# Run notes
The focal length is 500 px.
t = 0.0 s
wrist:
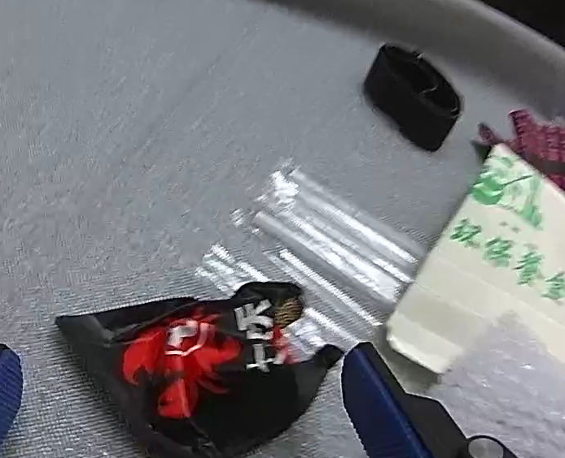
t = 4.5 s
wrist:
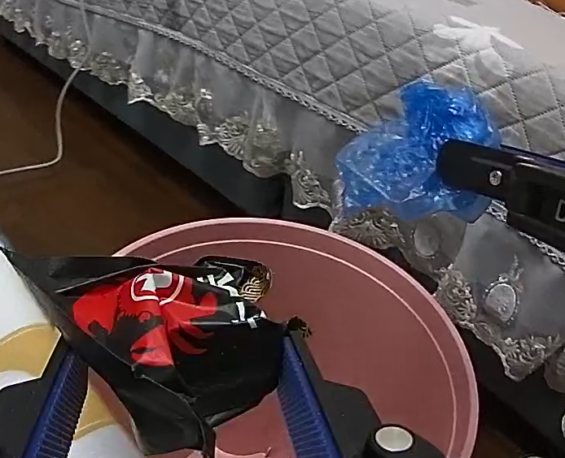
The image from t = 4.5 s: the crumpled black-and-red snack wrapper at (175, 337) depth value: 10.8 cm
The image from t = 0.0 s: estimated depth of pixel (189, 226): 17.7 cm
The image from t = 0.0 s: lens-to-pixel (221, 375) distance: 12.4 cm
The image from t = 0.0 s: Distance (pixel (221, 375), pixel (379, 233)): 10.4 cm
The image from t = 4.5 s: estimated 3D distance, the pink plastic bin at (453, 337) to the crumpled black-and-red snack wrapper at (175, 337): 24.4 cm
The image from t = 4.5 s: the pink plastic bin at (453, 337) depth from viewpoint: 30.6 cm
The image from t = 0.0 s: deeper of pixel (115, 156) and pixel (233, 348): Pixel (115, 156)
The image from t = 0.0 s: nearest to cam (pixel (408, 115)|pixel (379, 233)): Pixel (379, 233)
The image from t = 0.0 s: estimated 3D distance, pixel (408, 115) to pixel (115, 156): 14.9 cm
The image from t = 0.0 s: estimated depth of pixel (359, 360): 11.1 cm
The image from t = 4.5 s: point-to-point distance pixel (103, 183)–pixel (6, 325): 68.5 cm
